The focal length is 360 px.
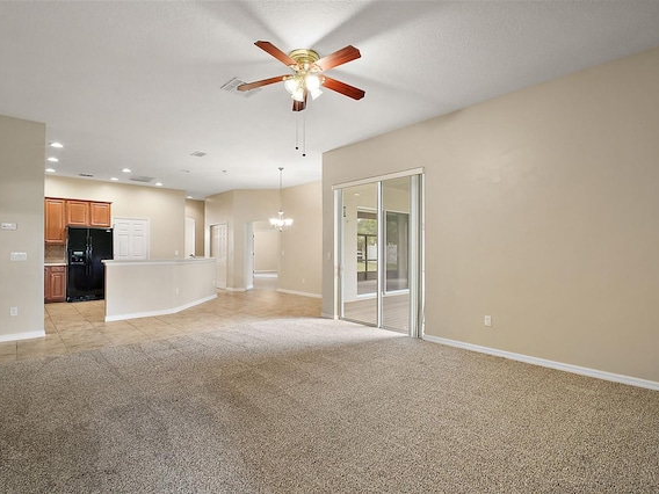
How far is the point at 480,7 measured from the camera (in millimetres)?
2587

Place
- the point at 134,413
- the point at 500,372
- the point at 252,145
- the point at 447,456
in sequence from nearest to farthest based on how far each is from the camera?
the point at 447,456
the point at 134,413
the point at 500,372
the point at 252,145

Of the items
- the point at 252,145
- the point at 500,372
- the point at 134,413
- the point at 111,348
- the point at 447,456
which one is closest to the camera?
the point at 447,456

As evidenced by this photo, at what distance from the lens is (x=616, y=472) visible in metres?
1.96

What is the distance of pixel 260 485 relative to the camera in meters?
1.90

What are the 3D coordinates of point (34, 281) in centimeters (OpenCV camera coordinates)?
(-413, 48, 515)

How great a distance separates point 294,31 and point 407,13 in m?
0.91

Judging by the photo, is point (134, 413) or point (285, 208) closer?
point (134, 413)

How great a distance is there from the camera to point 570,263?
3560 mm

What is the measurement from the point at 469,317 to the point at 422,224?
1.39 metres

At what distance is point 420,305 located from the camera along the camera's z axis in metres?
5.04

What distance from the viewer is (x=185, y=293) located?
7586mm

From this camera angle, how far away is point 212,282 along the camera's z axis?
915 cm

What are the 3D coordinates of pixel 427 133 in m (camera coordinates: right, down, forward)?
(1.36, -1.56, 4.89)

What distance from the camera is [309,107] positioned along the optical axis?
451cm

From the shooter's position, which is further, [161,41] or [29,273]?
[29,273]

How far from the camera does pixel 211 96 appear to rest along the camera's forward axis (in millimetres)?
4221

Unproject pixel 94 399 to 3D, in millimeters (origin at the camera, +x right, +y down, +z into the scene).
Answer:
(-1940, 1264, 3026)

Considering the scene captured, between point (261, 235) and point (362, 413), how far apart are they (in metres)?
16.4

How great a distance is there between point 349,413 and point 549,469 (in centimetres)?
131

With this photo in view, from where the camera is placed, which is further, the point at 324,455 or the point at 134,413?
the point at 134,413

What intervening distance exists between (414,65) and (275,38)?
1337 mm

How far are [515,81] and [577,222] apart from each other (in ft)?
5.25
